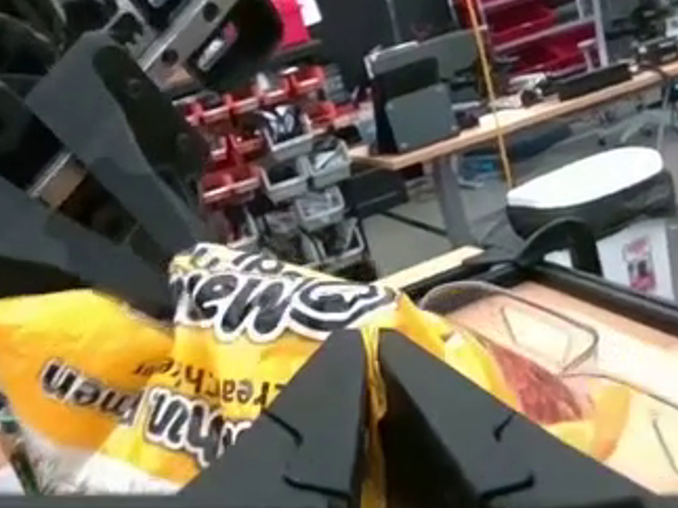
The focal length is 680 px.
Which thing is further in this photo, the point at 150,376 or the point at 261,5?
the point at 261,5

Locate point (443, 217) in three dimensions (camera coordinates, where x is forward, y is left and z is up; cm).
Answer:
(273.9, -41.2, 14.7)

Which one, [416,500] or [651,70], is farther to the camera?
[651,70]

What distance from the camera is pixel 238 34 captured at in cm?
23.2

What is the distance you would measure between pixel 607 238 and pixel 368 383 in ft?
6.500

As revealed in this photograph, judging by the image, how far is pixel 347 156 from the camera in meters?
2.332

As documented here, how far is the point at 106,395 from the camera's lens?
128 mm

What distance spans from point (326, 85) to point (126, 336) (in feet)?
7.572

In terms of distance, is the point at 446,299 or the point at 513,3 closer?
the point at 446,299

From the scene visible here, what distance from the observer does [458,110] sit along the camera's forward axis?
8.163ft

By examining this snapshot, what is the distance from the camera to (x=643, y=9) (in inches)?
124.74

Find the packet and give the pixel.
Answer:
[189,362]

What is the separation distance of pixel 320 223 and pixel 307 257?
129 millimetres

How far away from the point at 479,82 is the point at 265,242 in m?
1.194

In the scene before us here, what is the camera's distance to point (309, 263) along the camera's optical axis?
2374 mm

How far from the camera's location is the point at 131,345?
0.130 m

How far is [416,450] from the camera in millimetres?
78

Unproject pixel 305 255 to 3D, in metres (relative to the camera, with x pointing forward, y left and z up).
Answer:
(2.368, 0.122, -0.003)
